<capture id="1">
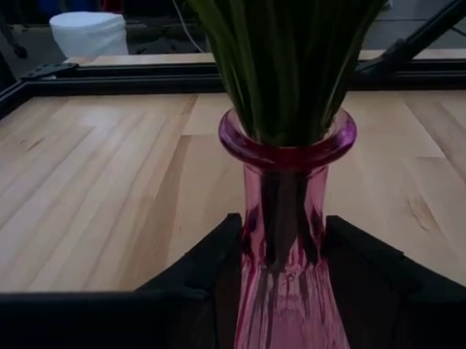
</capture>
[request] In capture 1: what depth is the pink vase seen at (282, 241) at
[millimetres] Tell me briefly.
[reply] That's 92 millimeters.
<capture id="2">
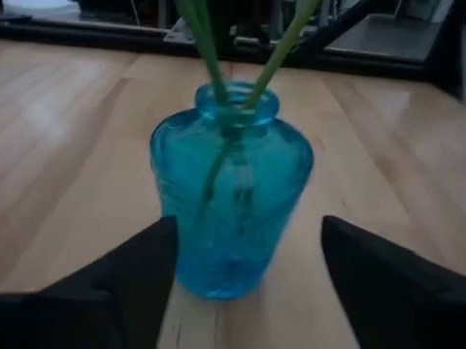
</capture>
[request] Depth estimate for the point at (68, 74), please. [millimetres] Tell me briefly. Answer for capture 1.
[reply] It's roughly 507 millimeters from the lens.
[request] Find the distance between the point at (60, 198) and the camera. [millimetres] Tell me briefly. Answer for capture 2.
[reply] Approximately 207 millimeters.
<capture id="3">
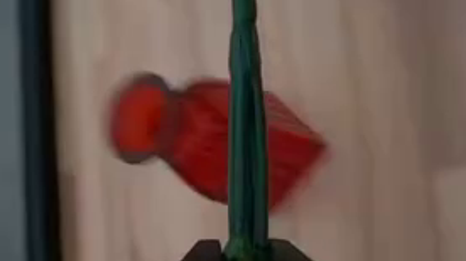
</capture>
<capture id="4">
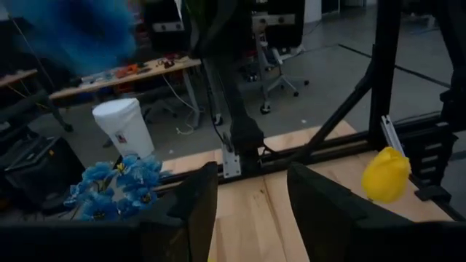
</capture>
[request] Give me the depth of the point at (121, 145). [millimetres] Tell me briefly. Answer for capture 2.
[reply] Its depth is about 267 millimeters.
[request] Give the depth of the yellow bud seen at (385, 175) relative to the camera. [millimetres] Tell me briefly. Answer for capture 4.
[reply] It's about 193 millimeters away.
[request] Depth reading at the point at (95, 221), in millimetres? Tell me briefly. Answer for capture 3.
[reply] The camera is 370 millimeters from the point at (95, 221).
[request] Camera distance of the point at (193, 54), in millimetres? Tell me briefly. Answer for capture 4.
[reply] Close to 239 millimeters.
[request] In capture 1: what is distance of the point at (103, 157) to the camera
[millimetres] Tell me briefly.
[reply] The camera is 342 millimeters from the point at (103, 157).
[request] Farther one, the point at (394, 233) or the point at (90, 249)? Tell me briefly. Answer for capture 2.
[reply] The more distant is the point at (394, 233).
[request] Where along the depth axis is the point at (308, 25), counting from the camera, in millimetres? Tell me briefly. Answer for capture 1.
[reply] About 60 millimeters from the camera.
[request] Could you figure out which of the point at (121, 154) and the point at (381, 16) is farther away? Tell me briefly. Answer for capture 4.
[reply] The point at (121, 154) is farther.
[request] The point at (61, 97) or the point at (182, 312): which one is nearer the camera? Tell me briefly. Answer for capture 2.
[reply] Pretty sure it's the point at (182, 312).
